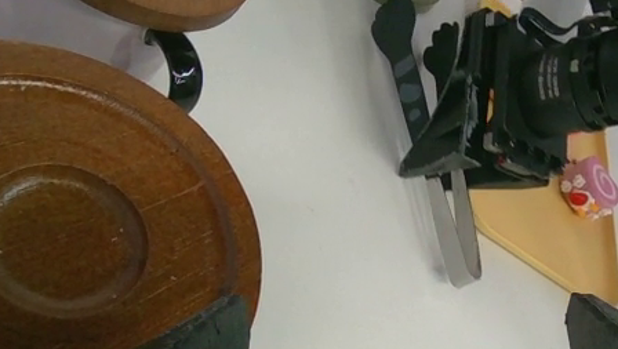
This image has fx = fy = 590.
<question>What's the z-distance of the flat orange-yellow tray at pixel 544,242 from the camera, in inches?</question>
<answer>20.1</answer>
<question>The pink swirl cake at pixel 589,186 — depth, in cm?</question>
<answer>55.2</answer>
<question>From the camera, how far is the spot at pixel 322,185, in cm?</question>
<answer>39.1</answer>
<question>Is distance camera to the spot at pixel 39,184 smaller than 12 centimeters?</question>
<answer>no</answer>
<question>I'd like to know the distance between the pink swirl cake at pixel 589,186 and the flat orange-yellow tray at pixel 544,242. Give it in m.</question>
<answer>0.090</answer>
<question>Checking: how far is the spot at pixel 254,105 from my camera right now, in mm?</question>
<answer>390</answer>
